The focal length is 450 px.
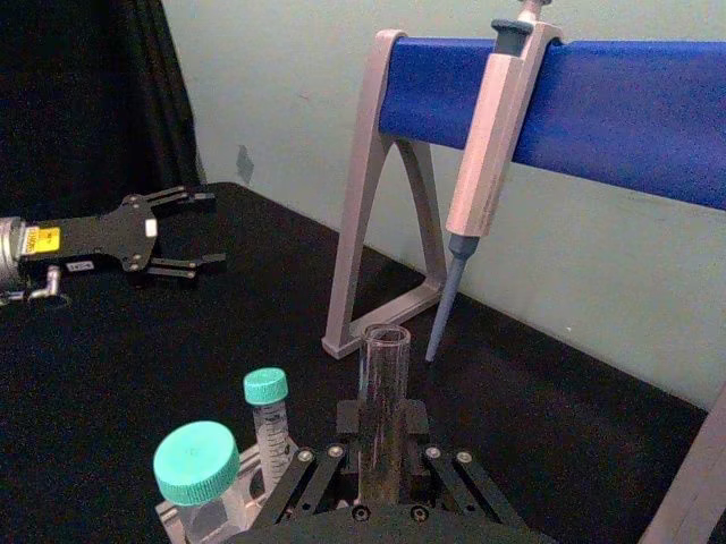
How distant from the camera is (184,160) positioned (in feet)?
3.130

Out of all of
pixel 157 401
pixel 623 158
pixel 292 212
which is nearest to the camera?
pixel 623 158

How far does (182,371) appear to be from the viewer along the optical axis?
16.18 inches

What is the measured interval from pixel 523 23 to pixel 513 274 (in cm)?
27.3

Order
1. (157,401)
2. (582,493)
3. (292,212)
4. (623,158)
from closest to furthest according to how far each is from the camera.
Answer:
(623,158) < (582,493) < (157,401) < (292,212)

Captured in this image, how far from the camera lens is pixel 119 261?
1.118ft

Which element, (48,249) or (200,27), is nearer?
(48,249)

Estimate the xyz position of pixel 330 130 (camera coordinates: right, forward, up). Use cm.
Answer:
(-3.9, 59.5, 18.9)

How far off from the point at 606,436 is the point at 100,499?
1.197 ft

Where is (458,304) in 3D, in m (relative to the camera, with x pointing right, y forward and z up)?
(0.108, 0.490, -0.035)

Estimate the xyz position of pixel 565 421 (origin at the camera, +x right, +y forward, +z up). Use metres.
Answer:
(0.160, 0.347, -0.116)

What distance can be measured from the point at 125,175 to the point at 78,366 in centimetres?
62.9

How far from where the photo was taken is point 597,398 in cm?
36.6

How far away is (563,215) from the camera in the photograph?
38.9 centimetres

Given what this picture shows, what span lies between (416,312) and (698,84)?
1.046 ft

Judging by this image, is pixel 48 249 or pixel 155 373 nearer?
pixel 48 249

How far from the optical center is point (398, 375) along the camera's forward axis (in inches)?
5.57

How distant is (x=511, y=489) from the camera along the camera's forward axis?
301 millimetres

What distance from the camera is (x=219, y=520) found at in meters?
0.199

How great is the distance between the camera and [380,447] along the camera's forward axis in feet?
0.474

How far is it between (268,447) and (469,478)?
0.134m

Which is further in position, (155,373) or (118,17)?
(118,17)

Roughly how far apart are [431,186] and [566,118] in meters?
0.183
